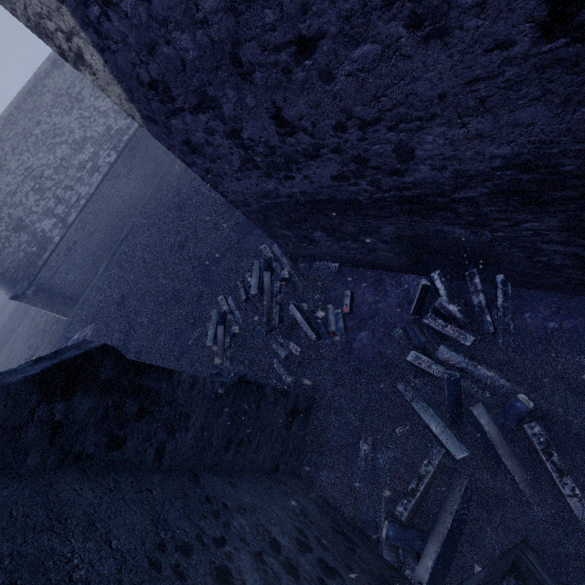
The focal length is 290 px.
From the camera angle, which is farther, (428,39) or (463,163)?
(463,163)

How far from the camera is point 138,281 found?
45.5ft

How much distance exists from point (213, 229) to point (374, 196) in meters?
8.75

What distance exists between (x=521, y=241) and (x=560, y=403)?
201 cm

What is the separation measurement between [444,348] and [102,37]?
5987mm

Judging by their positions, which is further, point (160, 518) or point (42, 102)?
point (42, 102)

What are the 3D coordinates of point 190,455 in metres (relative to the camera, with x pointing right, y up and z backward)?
(-1.22, -1.96, -3.51)

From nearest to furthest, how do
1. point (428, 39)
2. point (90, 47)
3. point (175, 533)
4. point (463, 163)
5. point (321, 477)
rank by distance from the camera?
point (428, 39), point (175, 533), point (463, 163), point (90, 47), point (321, 477)

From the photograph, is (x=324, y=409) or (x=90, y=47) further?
(x=324, y=409)

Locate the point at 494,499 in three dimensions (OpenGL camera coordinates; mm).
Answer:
(2446, -2501, -3533)

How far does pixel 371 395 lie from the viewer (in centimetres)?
483

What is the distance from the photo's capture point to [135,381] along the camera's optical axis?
3.09 meters

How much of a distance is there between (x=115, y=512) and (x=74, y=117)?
27.6m

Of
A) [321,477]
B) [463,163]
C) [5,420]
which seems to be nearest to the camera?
[5,420]

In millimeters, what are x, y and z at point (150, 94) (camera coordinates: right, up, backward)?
(-1993, 2775, -4102)

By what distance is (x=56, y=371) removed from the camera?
8.41 feet

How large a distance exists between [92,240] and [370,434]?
2303cm

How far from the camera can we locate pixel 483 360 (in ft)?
14.0

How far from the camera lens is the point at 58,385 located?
257 cm

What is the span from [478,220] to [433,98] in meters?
1.72

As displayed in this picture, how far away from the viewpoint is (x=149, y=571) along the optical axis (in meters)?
2.06

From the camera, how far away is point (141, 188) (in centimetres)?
2214

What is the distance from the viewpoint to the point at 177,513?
2730mm
